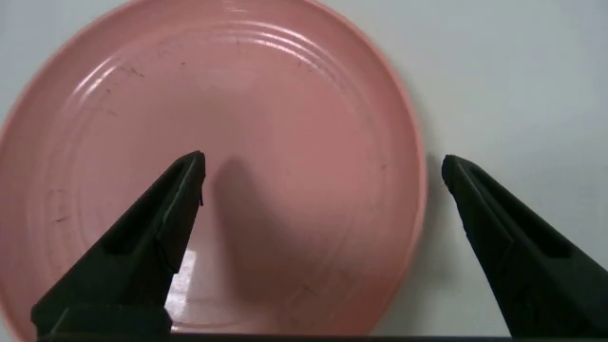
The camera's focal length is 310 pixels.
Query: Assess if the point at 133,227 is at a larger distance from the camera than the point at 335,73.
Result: nope
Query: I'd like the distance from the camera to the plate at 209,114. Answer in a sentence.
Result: The distance from the camera to the plate at 209,114 is 15.9 cm.
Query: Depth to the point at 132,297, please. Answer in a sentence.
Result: The distance from the camera to the point at 132,297 is 6.7 cm.
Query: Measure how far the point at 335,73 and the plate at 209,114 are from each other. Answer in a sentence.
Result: The straight-line distance between the point at 335,73 and the plate at 209,114 is 6.7 cm.
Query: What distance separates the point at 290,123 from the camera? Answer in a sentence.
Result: Relative to the camera, the point at 290,123 sits at a depth of 15.5 cm.
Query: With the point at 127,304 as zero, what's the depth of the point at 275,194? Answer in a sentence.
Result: The extra depth of the point at 275,194 over the point at 127,304 is 8.2 cm.
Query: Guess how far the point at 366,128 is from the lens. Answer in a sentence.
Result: The range from the camera to the point at 366,128 is 14.3 cm.
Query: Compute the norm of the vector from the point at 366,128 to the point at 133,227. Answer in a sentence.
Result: The distance of the point at 366,128 from the point at 133,227 is about 10.2 cm.
